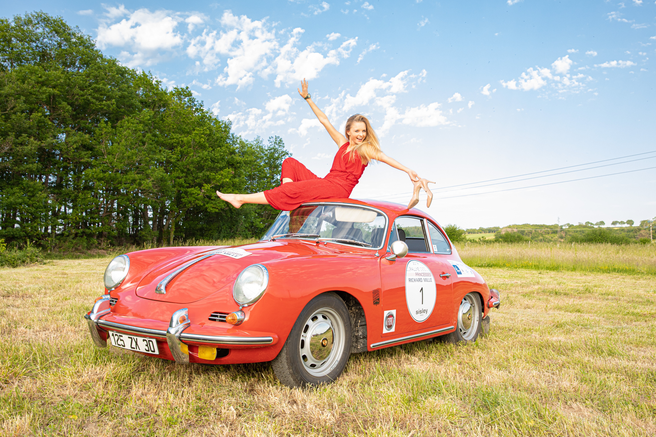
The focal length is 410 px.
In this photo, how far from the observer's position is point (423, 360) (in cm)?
379

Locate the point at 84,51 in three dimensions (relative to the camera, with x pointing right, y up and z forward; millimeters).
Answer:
(-16592, 11365, 28163)

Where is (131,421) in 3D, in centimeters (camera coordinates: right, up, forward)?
(-110, -114, 231)

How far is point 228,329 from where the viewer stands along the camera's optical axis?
253cm

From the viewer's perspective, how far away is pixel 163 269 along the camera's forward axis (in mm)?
3273

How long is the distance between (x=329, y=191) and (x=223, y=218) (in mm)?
35718

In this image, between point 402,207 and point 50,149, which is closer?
point 402,207

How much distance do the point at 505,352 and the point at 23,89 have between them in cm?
2831

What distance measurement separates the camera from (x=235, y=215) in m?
40.1

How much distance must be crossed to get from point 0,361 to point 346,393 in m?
2.63

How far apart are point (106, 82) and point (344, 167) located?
30.2 metres

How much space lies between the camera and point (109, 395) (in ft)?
8.69

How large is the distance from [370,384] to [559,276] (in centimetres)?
1286

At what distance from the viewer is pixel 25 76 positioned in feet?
80.5

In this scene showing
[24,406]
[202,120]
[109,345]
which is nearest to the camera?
[24,406]

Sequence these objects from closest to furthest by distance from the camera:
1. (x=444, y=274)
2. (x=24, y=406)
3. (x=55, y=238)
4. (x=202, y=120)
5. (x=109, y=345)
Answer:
1. (x=24, y=406)
2. (x=109, y=345)
3. (x=444, y=274)
4. (x=55, y=238)
5. (x=202, y=120)

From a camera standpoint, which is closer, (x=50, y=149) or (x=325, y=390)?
(x=325, y=390)

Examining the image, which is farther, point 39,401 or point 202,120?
point 202,120

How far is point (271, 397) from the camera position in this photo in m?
2.68

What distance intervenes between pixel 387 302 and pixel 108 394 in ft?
6.90

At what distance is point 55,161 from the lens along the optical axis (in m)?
27.2

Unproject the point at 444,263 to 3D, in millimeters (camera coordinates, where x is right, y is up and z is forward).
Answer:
(1223, -478, 4338)

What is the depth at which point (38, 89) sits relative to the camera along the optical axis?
24253mm
